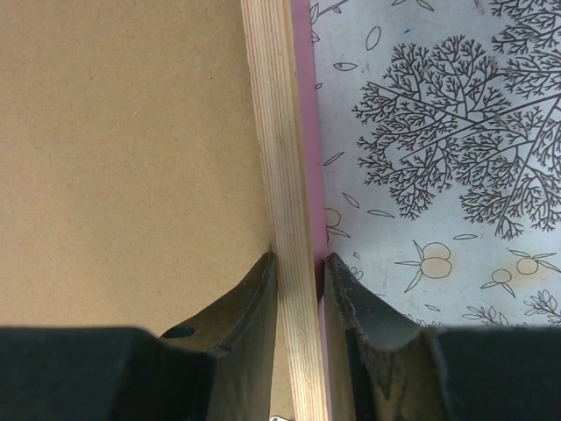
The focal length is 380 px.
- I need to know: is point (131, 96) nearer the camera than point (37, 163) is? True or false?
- true
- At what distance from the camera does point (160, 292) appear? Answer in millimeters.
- 188 mm
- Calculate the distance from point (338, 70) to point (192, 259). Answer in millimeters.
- 103 mm
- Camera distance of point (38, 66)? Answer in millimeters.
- 168 mm
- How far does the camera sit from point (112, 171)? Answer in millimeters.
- 173 mm
